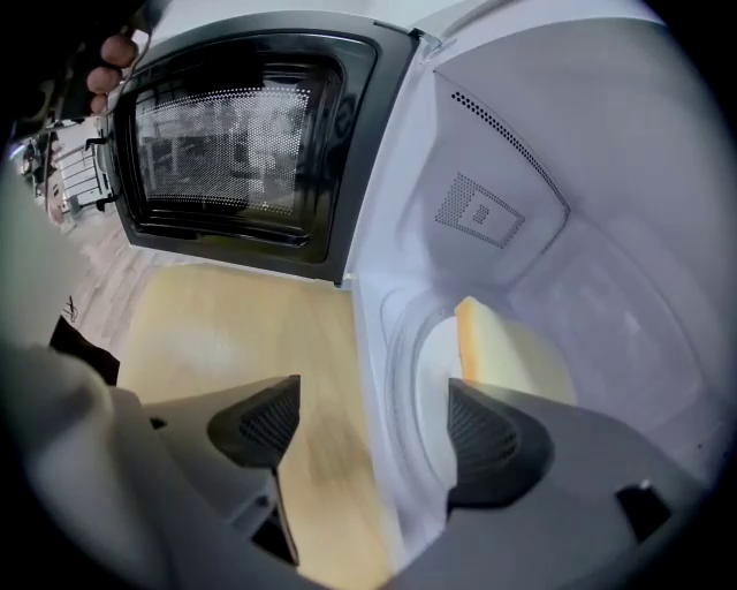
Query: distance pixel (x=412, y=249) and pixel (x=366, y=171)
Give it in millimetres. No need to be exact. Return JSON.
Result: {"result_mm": 92}
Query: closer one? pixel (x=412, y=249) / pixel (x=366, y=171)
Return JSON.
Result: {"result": "pixel (x=366, y=171)"}
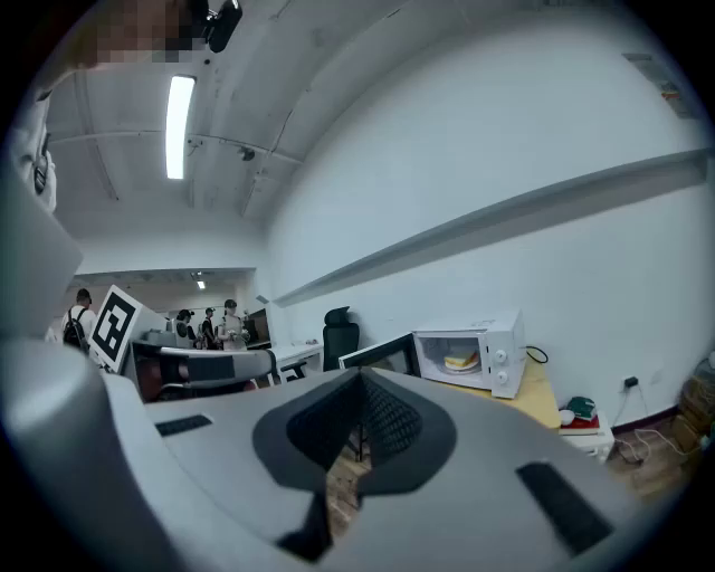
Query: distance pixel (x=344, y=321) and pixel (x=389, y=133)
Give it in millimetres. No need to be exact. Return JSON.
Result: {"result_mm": 1615}
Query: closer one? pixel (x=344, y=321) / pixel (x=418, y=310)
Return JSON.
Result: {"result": "pixel (x=418, y=310)"}
